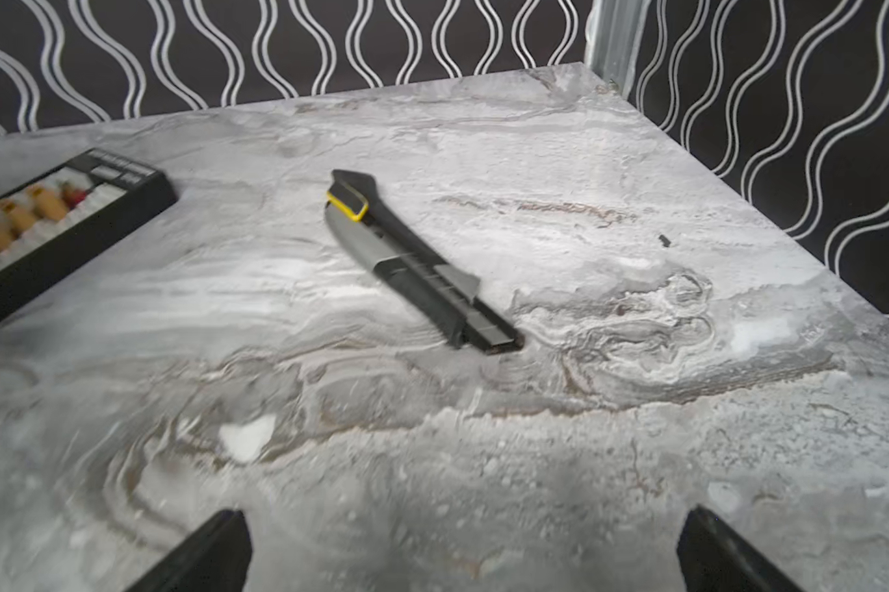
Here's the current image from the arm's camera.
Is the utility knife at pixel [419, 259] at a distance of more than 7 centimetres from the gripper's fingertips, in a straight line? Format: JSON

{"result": true}

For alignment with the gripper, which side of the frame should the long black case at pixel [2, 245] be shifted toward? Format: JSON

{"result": "right"}

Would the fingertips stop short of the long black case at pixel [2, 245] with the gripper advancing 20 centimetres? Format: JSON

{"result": false}

